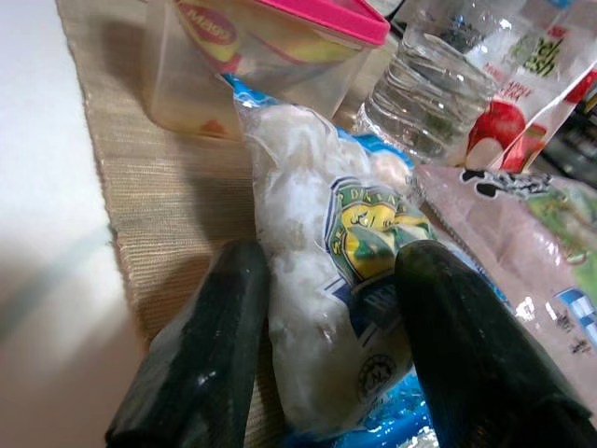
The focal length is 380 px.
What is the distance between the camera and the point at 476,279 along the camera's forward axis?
0.08 m

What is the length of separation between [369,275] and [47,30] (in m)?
0.18

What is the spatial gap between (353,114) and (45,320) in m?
0.19

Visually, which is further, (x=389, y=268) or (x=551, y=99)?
(x=551, y=99)

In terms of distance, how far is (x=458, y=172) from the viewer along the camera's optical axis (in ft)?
0.65

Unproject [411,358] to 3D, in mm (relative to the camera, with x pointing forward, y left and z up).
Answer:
(95, -27, -33)

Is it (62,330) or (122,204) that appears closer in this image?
(62,330)

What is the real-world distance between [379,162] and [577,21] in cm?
17.4

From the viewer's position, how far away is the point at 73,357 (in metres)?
0.09

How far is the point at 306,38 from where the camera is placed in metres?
0.14

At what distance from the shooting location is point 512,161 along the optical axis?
250 mm

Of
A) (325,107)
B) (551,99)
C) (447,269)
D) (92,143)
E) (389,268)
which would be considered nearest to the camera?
(447,269)

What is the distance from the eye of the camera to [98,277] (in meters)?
0.10

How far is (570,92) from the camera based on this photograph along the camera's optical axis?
0.23 m

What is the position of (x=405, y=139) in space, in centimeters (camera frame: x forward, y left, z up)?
(20.3, -5.5, 4.6)

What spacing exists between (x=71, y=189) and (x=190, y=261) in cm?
4.5

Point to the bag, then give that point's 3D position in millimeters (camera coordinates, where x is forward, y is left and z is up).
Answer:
(317, 187), at (113, -4, 11)

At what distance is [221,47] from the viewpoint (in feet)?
0.44
